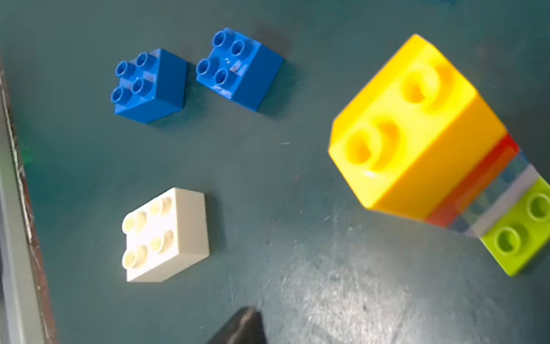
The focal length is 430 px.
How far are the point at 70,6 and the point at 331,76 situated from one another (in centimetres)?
28.0

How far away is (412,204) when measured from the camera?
0.098 m

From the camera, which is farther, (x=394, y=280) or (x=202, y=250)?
(x=202, y=250)

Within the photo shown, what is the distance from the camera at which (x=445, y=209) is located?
4.41 inches

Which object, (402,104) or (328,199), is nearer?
(402,104)

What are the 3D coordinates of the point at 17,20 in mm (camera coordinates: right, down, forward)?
(-220, -132, 458)

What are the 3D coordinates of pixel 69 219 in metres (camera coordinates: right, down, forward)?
(-0.119, 0.023, 0.327)

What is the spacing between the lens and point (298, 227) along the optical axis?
21.8 centimetres

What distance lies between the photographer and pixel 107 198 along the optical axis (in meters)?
0.311

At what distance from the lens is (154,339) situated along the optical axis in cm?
25.7

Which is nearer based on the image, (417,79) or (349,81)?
(417,79)

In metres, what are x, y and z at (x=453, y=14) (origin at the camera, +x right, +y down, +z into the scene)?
(0.084, -0.070, 0.187)

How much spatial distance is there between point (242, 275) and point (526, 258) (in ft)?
0.447

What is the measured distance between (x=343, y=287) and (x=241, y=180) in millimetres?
81

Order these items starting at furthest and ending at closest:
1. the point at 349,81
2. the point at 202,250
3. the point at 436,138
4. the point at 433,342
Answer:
the point at 202,250 → the point at 349,81 → the point at 433,342 → the point at 436,138

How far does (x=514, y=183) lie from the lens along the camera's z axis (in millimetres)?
129

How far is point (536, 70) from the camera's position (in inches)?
6.14

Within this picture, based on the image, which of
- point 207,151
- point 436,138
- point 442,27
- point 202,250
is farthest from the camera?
point 207,151

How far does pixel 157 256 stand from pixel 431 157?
18.1 centimetres

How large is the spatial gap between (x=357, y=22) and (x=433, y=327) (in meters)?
0.143

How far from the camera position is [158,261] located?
0.242 m

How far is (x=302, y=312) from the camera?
20.6cm
